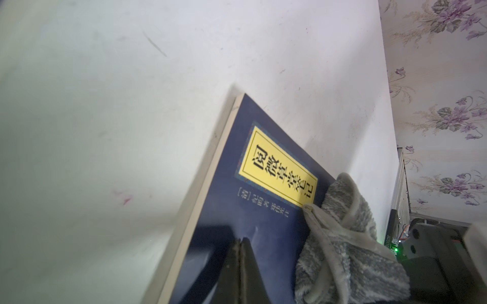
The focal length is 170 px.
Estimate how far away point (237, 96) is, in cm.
10.5
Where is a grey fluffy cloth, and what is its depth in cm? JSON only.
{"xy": [349, 269], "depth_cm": 12.5}
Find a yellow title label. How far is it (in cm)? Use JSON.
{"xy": [269, 167], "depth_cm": 11.5}
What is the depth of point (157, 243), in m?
0.078
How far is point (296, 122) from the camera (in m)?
0.150
